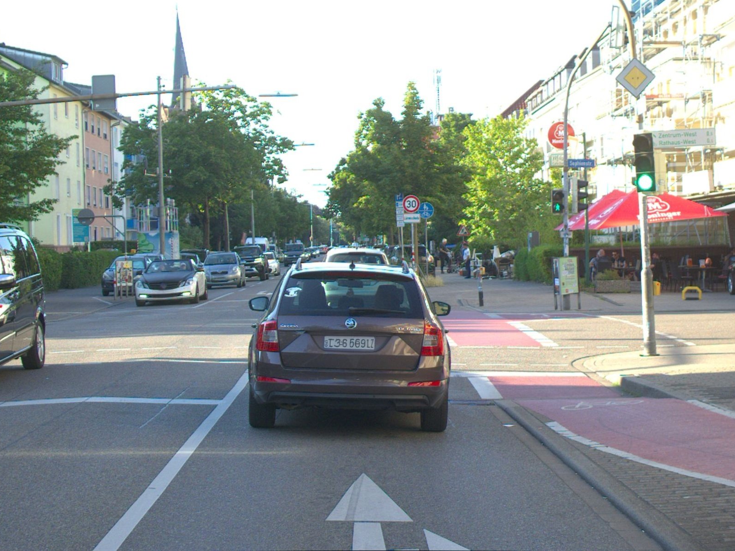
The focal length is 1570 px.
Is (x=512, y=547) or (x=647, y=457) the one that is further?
(x=647, y=457)

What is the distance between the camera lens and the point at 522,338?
85.2ft

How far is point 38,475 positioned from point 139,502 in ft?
4.38

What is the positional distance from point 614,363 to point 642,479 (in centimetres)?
1096

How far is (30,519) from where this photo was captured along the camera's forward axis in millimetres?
9036

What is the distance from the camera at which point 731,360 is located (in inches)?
829

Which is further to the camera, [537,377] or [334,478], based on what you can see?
[537,377]

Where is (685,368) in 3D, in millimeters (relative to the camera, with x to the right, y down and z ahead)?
(4053, 1178, 20019)

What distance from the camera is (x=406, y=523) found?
9003mm

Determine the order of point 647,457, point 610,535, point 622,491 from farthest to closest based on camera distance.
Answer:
point 647,457 > point 622,491 > point 610,535

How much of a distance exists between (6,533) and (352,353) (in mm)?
4223

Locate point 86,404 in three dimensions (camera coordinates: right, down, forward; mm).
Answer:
(-2790, 1276, 15668)

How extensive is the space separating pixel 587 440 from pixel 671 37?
59067mm

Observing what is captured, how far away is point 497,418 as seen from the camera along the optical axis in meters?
15.4

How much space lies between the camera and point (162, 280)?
152 feet

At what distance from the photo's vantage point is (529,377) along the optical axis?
19511 mm

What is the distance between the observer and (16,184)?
160ft

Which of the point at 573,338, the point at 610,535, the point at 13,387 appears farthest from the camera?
the point at 573,338

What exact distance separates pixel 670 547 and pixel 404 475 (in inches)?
128

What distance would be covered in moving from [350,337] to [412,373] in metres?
0.57

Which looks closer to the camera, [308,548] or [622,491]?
[308,548]

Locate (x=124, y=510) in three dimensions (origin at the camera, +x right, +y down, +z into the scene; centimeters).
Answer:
(-143, 138, 929)

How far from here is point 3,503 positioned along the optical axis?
9.63m
